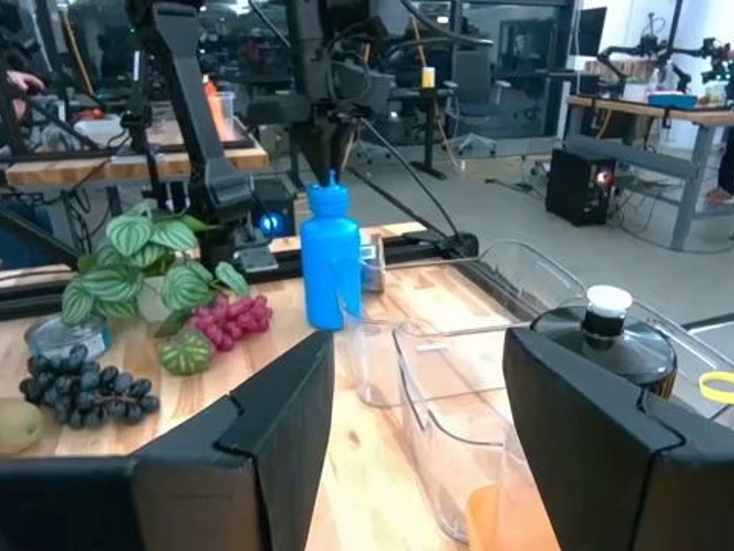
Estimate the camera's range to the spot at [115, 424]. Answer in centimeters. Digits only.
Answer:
48.6
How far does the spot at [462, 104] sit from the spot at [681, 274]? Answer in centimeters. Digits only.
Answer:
276.4
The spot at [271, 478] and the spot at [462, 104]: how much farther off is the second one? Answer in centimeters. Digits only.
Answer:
479.5
